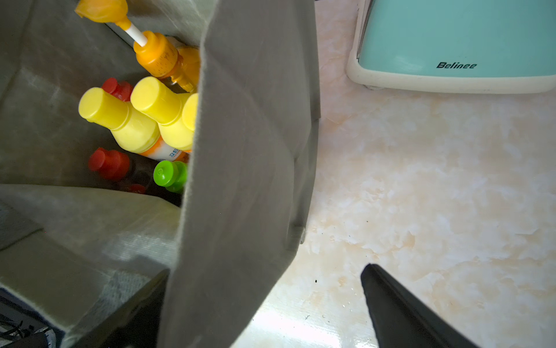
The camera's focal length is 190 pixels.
Which way and how far, on each of its three axes, should the hand travel to reach the red cap at column 107, row 162 in inches?
It's 6.8 in to the left, 0.1 in up and 4.7 in forward.
